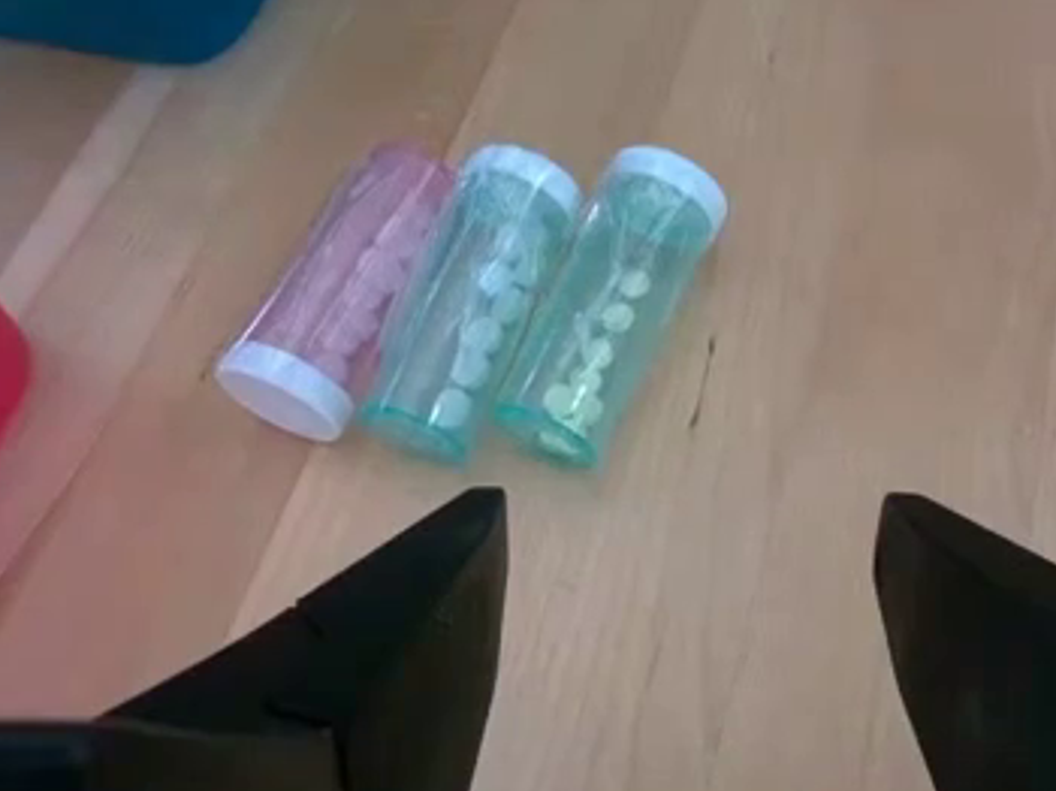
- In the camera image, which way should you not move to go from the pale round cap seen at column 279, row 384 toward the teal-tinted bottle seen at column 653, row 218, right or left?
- left
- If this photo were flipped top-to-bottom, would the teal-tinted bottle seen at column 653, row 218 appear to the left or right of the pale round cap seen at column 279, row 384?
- right
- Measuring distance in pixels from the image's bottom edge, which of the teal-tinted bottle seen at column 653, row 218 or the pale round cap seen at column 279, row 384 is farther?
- the teal-tinted bottle
